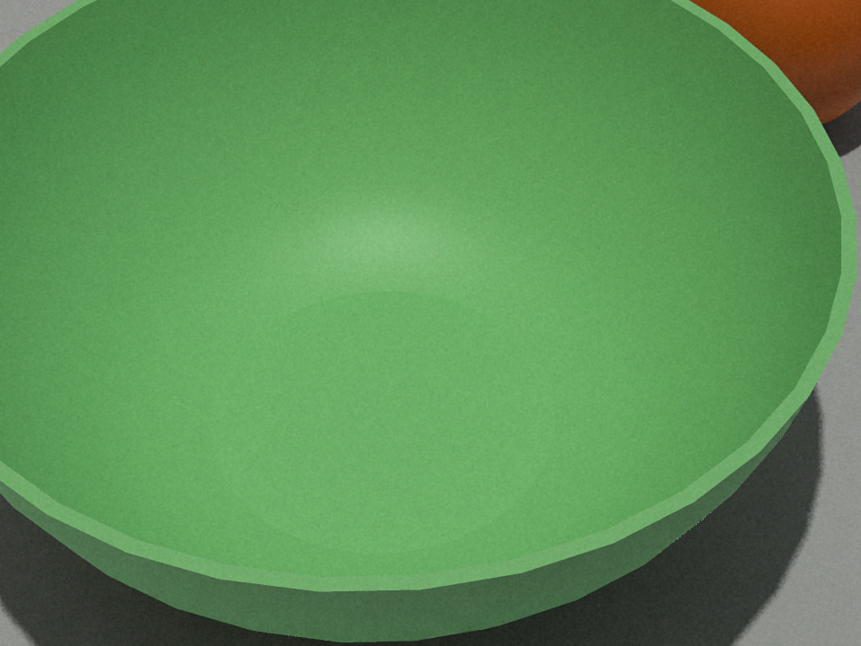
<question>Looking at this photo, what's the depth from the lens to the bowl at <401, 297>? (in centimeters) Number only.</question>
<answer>43.2</answer>
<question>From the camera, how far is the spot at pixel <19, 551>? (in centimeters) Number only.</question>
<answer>38.5</answer>
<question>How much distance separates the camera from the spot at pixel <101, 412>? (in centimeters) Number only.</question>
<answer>39.2</answer>
